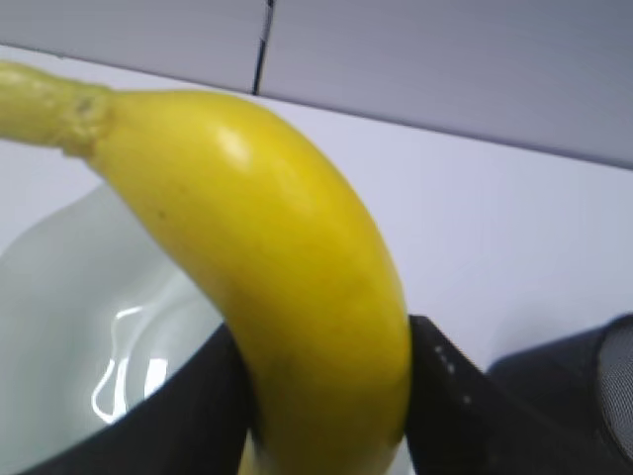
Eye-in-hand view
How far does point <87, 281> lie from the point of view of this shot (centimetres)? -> 26.2 centimetres
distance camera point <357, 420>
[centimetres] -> 8.8 centimetres
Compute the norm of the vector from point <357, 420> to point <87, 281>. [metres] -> 0.218 metres
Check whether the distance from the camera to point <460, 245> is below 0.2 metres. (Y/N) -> N
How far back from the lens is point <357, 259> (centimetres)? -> 8.3 centimetres
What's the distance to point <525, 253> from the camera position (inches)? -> 14.5 inches
